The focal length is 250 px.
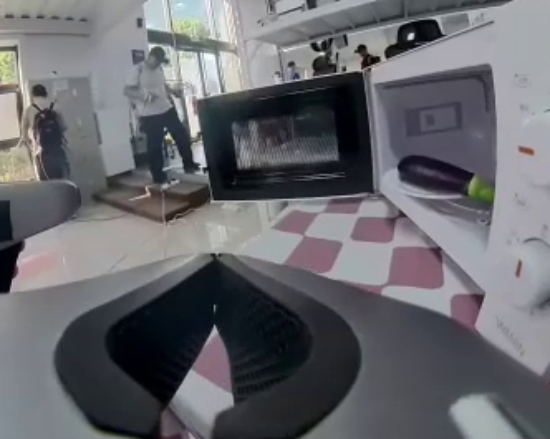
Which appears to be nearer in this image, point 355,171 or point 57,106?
point 355,171

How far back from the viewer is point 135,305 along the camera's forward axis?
0.224ft

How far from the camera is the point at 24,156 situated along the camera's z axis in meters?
2.432

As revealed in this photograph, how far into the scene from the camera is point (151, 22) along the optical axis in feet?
10.779

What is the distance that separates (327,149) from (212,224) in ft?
6.151

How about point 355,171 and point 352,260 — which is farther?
point 355,171

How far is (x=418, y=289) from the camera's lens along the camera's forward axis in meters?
0.283

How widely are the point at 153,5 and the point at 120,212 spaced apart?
4.107 m

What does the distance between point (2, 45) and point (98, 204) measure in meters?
2.794

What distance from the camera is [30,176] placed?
257.9cm

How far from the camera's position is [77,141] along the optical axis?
2524 millimetres

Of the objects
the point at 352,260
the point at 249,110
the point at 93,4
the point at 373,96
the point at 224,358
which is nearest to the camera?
the point at 224,358

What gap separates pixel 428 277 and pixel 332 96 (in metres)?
0.325

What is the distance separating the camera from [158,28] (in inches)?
135.80

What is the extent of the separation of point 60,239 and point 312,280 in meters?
2.792

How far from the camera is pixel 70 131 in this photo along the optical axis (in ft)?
7.895

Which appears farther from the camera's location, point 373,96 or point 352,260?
point 373,96

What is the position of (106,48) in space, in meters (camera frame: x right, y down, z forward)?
(-2.593, -2.541, 2.681)

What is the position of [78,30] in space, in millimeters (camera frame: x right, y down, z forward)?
(-2866, -2631, 2219)

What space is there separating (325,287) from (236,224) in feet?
7.051

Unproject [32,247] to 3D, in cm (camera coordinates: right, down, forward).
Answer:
(-222.3, 45.9, 178.2)

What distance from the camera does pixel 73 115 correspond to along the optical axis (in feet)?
7.843

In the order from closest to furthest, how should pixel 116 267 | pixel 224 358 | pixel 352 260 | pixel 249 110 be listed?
pixel 224 358
pixel 352 260
pixel 249 110
pixel 116 267
